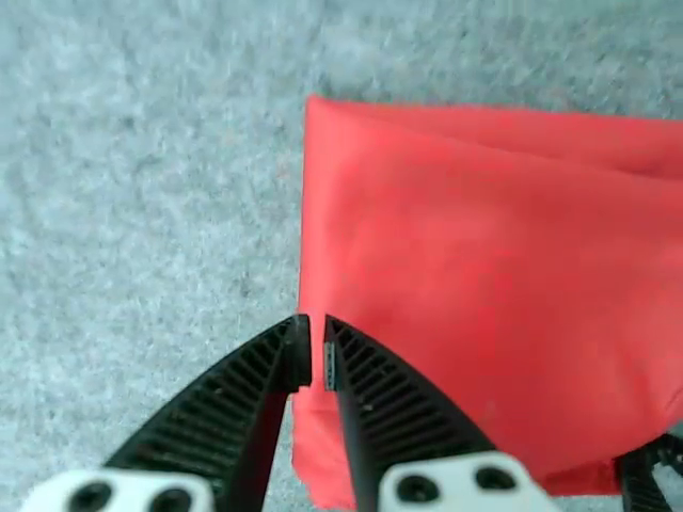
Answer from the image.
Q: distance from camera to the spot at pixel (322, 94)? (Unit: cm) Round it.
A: 17
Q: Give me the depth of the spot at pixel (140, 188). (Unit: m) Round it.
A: 0.18
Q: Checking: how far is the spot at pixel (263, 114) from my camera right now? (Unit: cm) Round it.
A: 17
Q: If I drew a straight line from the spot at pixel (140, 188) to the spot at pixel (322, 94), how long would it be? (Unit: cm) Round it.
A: 8
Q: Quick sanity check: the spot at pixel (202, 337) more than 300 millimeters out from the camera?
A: No.
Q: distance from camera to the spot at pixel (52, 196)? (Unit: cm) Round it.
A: 18
